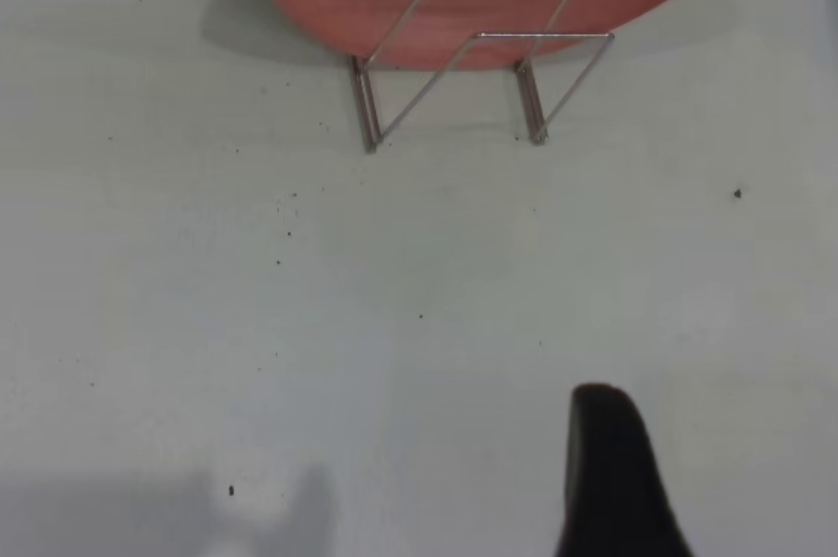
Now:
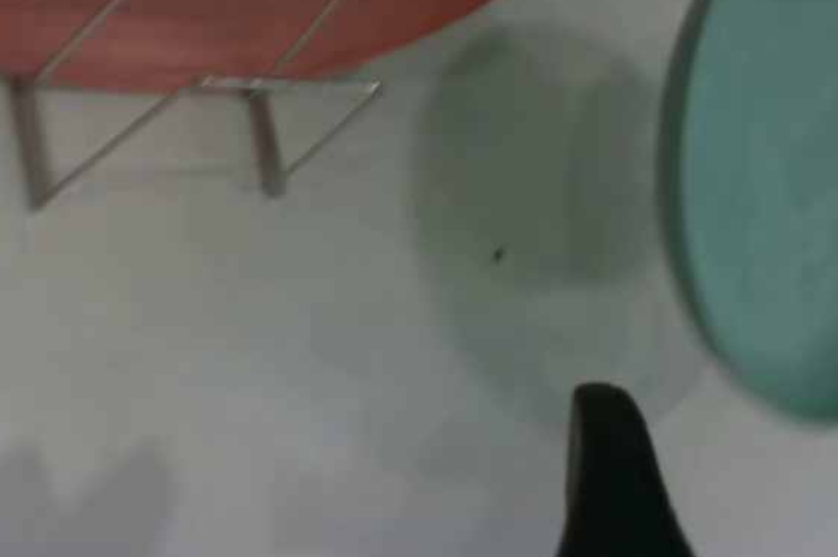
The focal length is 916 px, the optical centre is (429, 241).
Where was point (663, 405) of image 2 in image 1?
[822, 399]
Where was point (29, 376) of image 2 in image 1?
[337, 364]
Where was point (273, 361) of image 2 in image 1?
[498, 358]
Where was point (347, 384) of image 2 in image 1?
[553, 376]
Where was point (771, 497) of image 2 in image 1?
out of view
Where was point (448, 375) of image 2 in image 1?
[633, 371]
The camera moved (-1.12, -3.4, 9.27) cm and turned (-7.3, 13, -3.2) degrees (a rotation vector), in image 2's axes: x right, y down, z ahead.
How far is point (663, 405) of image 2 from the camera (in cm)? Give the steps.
In image 1: (822, 399)
Lens distortion: small
Corrected for the turn = (822, 399) rotated by (7.3, -13, 3.2) degrees = (585, 288)
Parallax in y = 288 - 405 = -117 px
Pixels from centre = 288 - 241 = 47 px
Depth = (focal length × move down - pixels from centre × move ahead) / parallax = (916 × (-3.4) - 47 × 9.27) / (-117) = (-3114.4 - 435.69) / (-117) = -3550.09 / (-117) = 30.3 cm
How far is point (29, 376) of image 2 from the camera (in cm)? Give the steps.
In image 1: (337, 364)
Lens distortion: small
Corrected for the turn = (337, 364) rotated by (7.3, -13, 3.2) degrees = (116, 238)
Parallax in y = 238 - 376 = -138 px
Pixels from centre = 238 - 241 = -3 px
Depth = (focal length × move down - pixels from centre × move ahead) / parallax = (916 × (-3.4) - (-3) × 9.27) / (-138) = (-3114.4 - (-27.81)) / (-138) = -3086.59 / (-138) = 22.4 cm
